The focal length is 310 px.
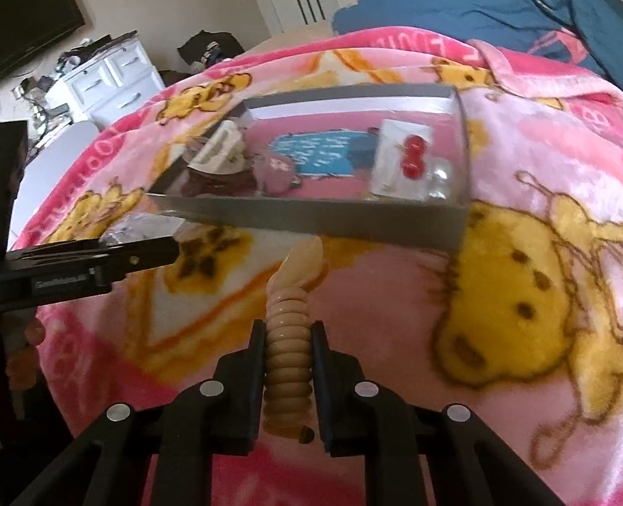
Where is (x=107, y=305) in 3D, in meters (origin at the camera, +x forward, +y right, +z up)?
(0.239, -0.192, -0.050)

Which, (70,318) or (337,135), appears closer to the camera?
(70,318)

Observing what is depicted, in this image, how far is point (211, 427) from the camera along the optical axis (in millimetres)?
62

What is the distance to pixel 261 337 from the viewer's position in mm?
105

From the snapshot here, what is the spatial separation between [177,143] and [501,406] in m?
0.53

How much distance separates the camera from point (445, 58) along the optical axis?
1.330 ft

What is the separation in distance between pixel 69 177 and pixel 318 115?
1.692 ft

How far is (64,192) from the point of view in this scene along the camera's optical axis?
0.46 meters

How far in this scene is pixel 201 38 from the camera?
1792mm

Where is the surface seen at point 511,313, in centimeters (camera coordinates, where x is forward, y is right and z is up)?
(15.0, 11.9, -3.5)

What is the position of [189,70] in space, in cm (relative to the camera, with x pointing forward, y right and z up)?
(191.2, -91.7, 142.4)

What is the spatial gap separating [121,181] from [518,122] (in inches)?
22.89

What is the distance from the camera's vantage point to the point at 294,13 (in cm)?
257.4

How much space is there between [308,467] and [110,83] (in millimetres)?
1684

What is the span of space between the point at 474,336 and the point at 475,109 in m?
0.29

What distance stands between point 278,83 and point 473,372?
582 millimetres

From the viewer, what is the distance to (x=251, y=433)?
0.06 m

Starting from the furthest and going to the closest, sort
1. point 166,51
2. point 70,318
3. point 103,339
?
1. point 166,51
2. point 70,318
3. point 103,339

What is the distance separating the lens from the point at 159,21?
5.052ft

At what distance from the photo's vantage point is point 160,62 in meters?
1.67

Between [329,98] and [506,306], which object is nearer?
[506,306]

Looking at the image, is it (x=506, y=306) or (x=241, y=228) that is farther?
(x=241, y=228)

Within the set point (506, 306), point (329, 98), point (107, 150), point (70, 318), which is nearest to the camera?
point (506, 306)
